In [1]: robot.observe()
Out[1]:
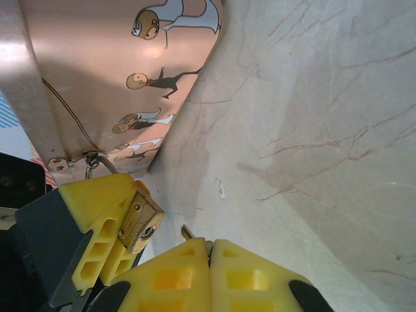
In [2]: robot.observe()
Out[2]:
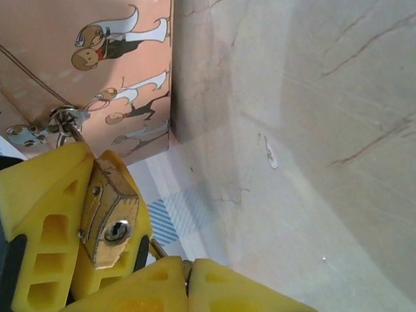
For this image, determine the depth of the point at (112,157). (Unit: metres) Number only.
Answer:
0.130
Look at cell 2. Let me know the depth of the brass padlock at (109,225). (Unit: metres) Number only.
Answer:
0.110
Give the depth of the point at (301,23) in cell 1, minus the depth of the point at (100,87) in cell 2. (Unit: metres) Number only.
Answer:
-0.070
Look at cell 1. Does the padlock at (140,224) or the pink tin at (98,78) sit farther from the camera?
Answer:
padlock
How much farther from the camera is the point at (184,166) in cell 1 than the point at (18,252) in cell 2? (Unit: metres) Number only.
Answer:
0.087
